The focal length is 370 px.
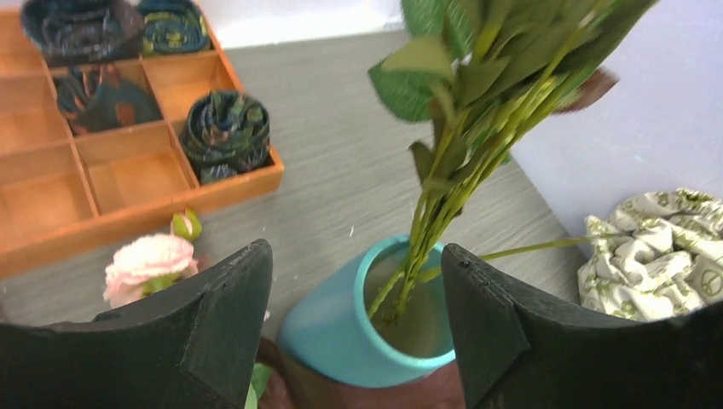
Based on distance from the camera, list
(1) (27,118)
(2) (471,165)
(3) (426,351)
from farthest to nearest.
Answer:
(1) (27,118), (3) (426,351), (2) (471,165)

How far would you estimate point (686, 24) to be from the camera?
40.7cm

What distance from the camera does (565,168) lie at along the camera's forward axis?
0.565 meters

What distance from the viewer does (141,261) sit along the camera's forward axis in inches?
11.43

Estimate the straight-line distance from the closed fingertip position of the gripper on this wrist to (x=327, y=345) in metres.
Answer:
0.097

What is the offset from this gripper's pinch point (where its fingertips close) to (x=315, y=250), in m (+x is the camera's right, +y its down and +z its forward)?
(-0.048, 0.031, 0.264)

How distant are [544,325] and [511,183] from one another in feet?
1.800

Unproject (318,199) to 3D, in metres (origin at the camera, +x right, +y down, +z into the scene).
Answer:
(-0.052, -0.009, 0.444)

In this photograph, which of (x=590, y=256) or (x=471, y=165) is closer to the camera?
(x=471, y=165)

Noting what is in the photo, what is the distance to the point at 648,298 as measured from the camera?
1.364ft

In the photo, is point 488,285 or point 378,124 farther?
point 378,124

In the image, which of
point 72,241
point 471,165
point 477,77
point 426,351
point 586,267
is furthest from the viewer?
point 586,267

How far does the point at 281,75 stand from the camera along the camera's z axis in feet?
1.685

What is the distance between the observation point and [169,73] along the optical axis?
16.05 inches

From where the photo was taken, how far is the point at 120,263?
28.4 centimetres

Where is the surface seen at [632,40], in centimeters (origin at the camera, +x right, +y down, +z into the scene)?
(33.4, -20.5, 44.9)

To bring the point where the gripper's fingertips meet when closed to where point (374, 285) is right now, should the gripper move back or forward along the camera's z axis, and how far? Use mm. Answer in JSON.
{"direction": "forward", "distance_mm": 57}

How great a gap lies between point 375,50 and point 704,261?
53.3cm

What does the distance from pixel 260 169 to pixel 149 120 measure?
0.120 metres

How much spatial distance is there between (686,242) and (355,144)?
1.377 ft

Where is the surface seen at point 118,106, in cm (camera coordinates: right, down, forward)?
(-22.9, -9.5, 34.4)

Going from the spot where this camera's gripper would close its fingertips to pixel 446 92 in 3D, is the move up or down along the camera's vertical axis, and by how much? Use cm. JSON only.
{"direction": "up", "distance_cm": 5.7}

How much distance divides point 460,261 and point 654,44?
494 millimetres

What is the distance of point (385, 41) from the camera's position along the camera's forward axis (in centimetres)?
62.9

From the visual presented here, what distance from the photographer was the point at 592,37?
103 millimetres

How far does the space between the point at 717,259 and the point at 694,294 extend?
1.84 inches

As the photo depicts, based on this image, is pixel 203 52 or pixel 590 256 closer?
pixel 203 52
